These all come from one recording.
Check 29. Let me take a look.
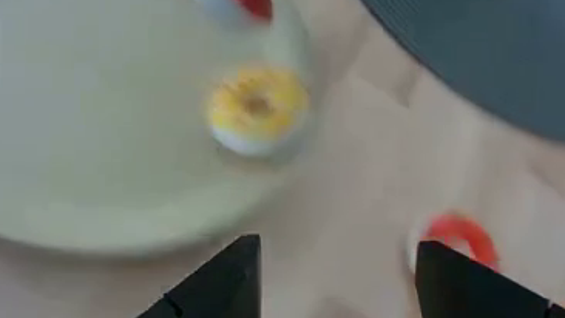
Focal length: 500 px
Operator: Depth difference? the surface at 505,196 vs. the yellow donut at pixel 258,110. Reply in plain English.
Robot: Taking the yellow donut at pixel 258,110 as the reference, the surface at 505,196 is farther away by 6 cm.
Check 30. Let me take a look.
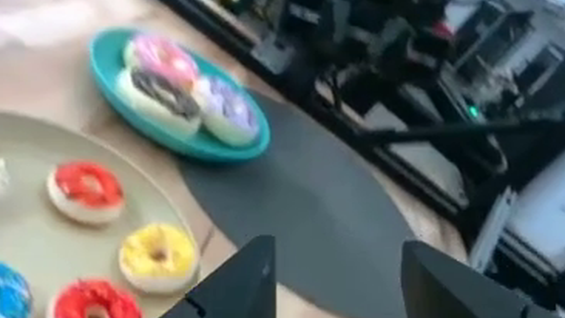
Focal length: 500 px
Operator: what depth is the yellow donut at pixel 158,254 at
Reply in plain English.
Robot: The z-distance from the camera to the yellow donut at pixel 158,254 is 29 cm.
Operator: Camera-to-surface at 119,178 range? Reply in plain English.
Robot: The surface at 119,178 sits 33 cm from the camera.
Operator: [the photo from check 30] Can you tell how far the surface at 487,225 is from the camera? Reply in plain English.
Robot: From where the picture was taken, the surface at 487,225 is about 69 cm away.
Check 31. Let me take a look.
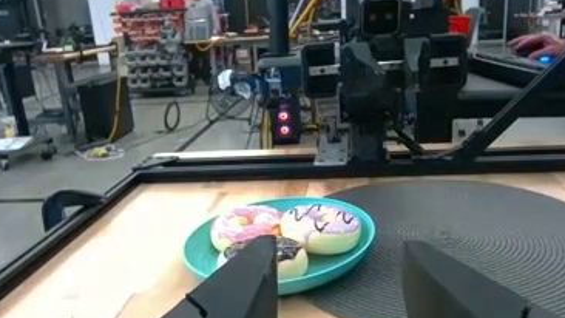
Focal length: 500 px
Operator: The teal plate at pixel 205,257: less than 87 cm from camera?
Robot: Yes
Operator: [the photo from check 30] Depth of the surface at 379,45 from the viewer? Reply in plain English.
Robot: Along the camera's viewing axis, the surface at 379,45 is 53 cm out.
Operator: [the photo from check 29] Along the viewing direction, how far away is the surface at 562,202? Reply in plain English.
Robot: From where the picture was taken, the surface at 562,202 is about 31 cm away.
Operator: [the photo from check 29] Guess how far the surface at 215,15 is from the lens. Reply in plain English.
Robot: The surface at 215,15 has a depth from the camera of 19 cm.
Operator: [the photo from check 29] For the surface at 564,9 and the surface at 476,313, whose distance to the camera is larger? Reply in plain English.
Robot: When the surface at 564,9 and the surface at 476,313 are compared by camera distance, the farther is the surface at 564,9.
